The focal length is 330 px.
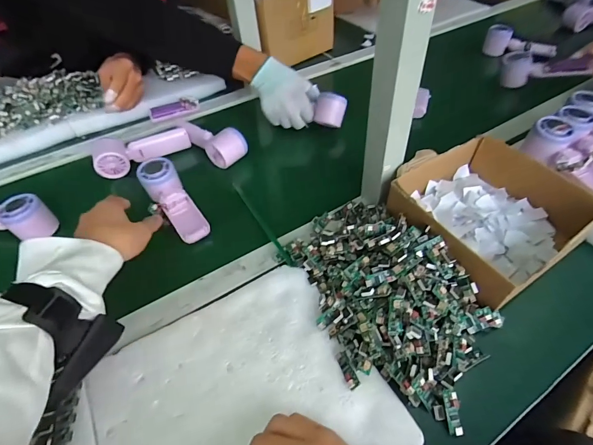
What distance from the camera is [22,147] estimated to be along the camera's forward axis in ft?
2.199

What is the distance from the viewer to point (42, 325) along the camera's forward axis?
26.9cm

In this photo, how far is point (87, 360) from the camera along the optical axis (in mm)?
303

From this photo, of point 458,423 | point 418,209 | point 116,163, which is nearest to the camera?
point 458,423

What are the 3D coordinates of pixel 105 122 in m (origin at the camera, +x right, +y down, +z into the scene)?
(-0.400, -0.210, 0.729)

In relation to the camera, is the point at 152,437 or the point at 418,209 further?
the point at 418,209

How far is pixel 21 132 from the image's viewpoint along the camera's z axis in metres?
0.675

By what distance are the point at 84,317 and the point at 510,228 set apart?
0.503 m

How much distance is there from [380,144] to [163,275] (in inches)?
13.33

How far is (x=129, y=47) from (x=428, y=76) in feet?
2.680

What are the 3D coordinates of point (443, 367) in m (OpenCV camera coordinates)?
(0.157, 0.155, 0.340)

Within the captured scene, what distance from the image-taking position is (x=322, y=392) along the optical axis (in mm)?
337

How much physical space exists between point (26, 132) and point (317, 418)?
74.4cm

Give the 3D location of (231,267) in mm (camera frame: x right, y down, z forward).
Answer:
(-90, 64, 467)

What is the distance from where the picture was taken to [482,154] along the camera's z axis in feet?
1.686

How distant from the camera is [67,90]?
71.7 cm

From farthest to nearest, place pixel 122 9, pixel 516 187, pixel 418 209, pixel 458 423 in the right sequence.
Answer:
pixel 122 9, pixel 516 187, pixel 418 209, pixel 458 423

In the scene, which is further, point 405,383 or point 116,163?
point 116,163

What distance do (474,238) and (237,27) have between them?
594mm

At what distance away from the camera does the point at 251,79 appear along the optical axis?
630mm

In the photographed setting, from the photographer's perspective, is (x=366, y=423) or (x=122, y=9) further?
(x=122, y=9)

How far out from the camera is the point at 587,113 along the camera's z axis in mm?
492

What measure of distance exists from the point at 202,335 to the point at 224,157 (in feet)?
1.038
